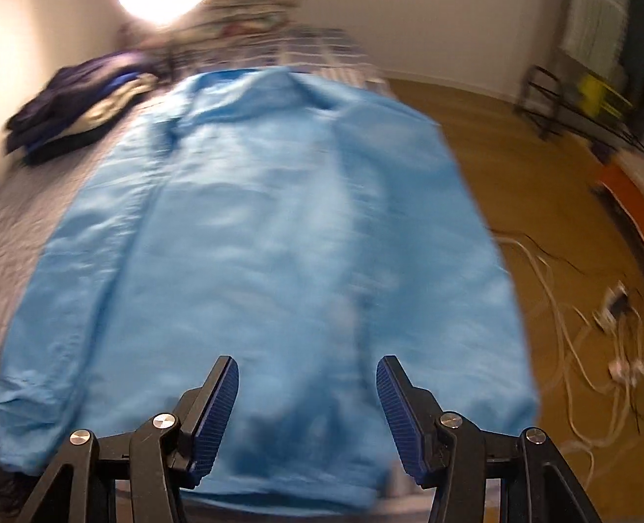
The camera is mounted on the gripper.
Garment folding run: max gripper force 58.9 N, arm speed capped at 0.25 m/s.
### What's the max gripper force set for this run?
The max gripper force is 58.9 N.

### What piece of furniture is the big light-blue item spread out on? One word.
Bed

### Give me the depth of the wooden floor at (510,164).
Approximately 42.9 inches.

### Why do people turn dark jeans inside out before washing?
To reduce fading

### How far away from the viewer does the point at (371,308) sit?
Approximately 9.2 inches.

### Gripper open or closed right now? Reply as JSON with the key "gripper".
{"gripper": "open"}

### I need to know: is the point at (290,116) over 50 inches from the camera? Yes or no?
No.

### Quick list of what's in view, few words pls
blue shirt, bed, folded clothes, lamp, cables, gripper fingers

